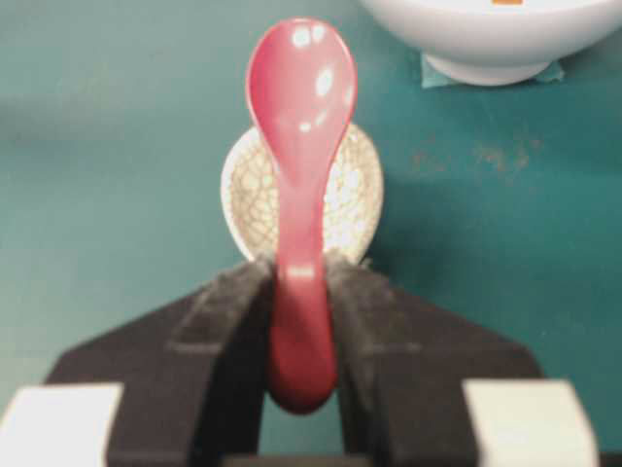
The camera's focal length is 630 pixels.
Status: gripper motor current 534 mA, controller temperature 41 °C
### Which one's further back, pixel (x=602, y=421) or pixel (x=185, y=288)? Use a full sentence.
Checking pixel (x=602, y=421) against pixel (x=185, y=288), the farther from the camera turns out to be pixel (x=185, y=288).

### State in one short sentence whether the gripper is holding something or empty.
The gripper is holding something between its fingers.

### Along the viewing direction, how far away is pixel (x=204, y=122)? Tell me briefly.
By my estimate, pixel (x=204, y=122) is 32.6 cm from the camera.

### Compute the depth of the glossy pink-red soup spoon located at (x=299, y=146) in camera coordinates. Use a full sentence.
The glossy pink-red soup spoon located at (x=299, y=146) lies at roughly 17.0 cm from the camera.

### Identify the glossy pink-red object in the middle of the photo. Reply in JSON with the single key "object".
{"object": "spoon"}

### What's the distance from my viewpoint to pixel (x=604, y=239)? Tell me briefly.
The photo places pixel (x=604, y=239) at a depth of 25.5 cm.

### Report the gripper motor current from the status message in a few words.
534 mA

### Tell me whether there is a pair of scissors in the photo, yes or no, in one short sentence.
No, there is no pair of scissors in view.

